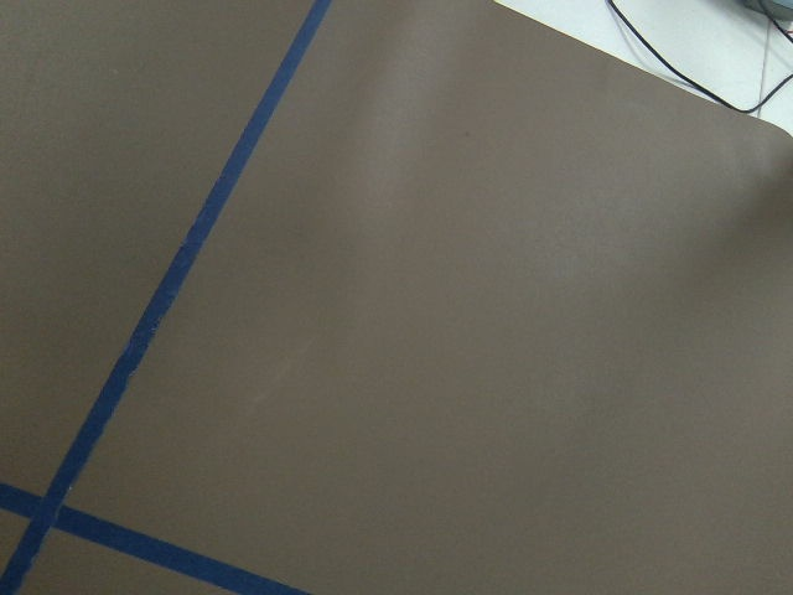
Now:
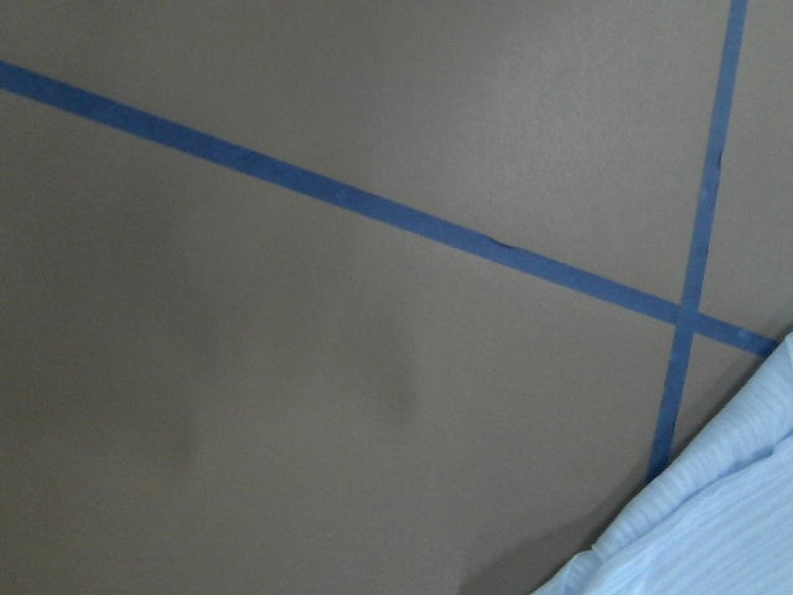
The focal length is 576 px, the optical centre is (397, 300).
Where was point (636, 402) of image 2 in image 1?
out of view
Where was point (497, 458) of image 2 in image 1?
out of view
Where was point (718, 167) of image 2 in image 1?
out of view
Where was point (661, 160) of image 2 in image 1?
out of view
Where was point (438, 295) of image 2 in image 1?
out of view
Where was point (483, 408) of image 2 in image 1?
out of view
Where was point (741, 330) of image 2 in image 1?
out of view
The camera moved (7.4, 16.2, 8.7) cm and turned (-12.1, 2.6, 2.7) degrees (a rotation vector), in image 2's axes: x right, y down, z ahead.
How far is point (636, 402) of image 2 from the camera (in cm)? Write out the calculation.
Same point in image 1: out of view, so can't triangulate
Depth ≈ 24.6 cm
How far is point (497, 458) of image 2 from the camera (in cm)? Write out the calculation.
Same point in image 1: out of view, so can't triangulate
Depth ≈ 22.8 cm
